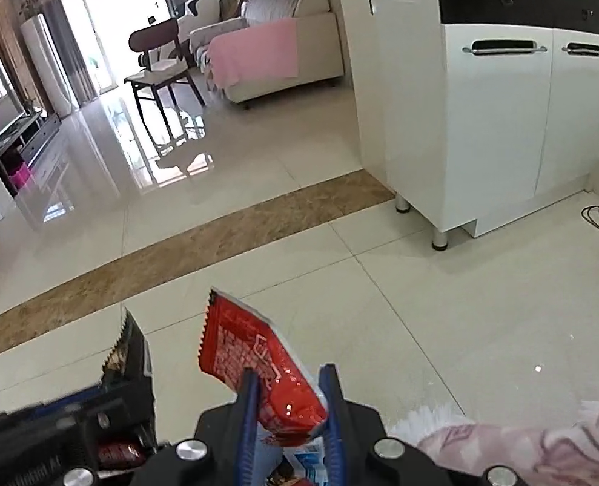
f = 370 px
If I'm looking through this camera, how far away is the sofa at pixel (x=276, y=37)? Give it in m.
2.147 m
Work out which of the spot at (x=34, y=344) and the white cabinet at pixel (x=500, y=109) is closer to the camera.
The white cabinet at pixel (x=500, y=109)
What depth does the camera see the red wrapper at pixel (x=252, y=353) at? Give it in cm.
12.2 cm
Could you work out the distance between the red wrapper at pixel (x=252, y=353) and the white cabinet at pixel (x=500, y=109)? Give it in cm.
100.0 cm
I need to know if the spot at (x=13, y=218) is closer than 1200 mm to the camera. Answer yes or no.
No
